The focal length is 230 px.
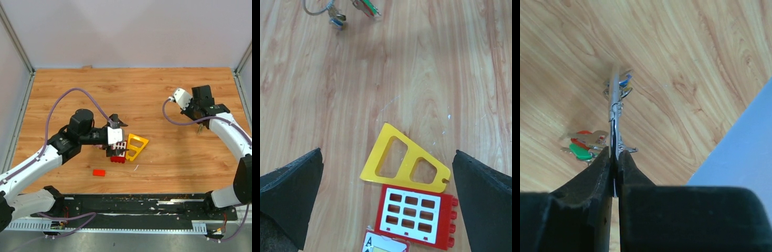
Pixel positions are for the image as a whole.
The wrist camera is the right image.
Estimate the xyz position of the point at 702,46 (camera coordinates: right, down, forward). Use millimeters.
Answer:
(80, -113, 327)

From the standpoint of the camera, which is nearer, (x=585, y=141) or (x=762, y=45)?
(x=585, y=141)

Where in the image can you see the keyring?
(615, 105)

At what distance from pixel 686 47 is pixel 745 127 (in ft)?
0.858

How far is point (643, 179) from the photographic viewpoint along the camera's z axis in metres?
0.091

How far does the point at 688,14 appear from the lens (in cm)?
29.2

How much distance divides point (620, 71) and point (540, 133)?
0.116 meters

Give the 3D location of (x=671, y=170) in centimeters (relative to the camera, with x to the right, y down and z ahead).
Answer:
(4.2, 7.6, 39.0)

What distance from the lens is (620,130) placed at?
0.972 ft

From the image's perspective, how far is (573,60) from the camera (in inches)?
8.99

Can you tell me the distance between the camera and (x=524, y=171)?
0.789 feet

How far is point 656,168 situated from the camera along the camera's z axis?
36.6cm

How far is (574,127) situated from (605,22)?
120 mm

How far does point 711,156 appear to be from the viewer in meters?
0.494

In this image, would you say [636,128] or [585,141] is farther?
[636,128]

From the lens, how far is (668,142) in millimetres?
359

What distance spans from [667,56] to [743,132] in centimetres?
28.0

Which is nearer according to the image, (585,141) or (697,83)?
(585,141)
